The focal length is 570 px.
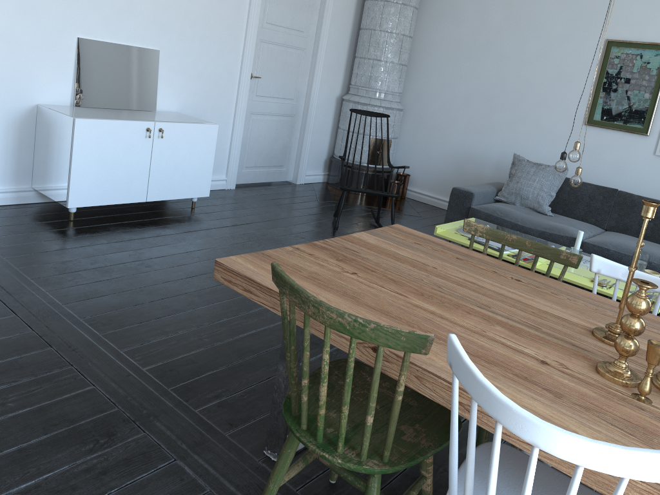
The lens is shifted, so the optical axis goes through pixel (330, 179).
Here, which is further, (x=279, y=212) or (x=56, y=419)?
(x=279, y=212)

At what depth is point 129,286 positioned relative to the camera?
308 centimetres

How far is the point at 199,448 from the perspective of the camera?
1.92 m

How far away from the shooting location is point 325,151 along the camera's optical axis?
22.0 ft

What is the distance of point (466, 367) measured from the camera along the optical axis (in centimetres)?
107

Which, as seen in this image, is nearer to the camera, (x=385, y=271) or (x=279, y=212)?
(x=385, y=271)

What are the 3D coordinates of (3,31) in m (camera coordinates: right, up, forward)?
(-2.17, 0.99, 3.76)

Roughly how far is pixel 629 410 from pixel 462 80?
5.33m

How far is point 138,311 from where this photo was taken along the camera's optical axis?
281 cm

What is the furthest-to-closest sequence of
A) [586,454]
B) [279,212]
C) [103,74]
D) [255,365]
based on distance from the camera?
[279,212] → [103,74] → [255,365] → [586,454]

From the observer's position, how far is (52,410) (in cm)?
199

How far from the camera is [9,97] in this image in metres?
3.90

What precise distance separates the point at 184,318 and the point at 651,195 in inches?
171

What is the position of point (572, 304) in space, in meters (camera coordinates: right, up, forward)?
(0.78, -0.40, 1.84)

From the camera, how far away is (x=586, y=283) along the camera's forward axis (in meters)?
3.34

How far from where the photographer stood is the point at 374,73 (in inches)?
247

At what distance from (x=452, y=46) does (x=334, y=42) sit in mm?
1320

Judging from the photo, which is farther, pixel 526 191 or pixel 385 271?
pixel 526 191

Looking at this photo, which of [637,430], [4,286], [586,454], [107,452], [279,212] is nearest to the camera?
[586,454]

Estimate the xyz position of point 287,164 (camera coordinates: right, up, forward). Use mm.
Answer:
(-471, 169, 6335)

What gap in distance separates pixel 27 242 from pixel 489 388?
3227mm

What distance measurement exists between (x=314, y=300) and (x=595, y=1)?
205 inches

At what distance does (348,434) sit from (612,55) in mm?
4999
